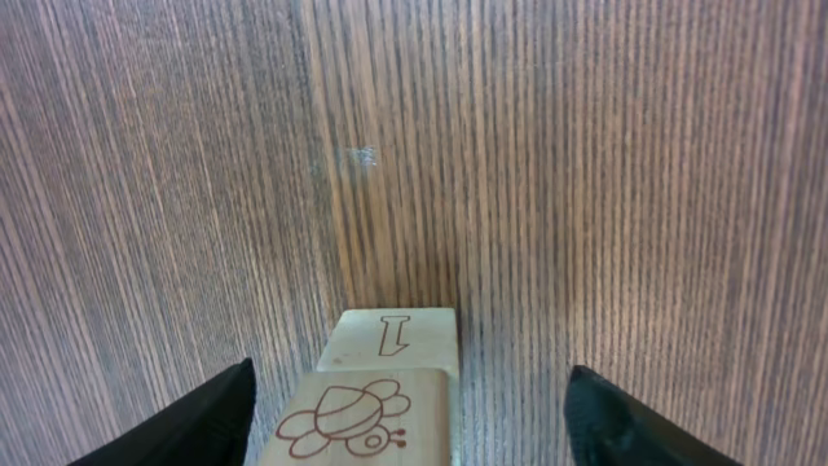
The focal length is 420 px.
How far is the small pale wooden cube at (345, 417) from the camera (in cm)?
7.4
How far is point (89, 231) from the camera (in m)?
0.116
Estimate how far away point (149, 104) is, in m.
0.105
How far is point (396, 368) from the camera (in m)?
0.086
